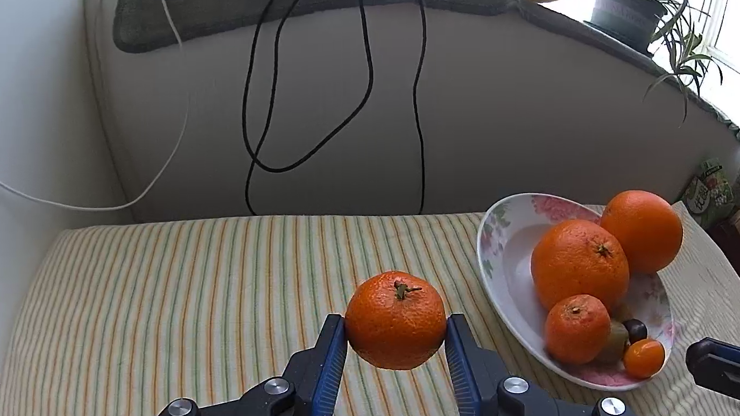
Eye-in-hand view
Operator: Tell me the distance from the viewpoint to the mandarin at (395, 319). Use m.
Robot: About 0.105 m.
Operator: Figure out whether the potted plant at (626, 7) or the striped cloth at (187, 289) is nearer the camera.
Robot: The striped cloth.
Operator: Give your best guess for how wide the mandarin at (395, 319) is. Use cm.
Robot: About 3.5 cm.
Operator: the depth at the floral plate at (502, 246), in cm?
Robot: About 23.0 cm.
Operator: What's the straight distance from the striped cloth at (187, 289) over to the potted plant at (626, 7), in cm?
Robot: About 68.5 cm.
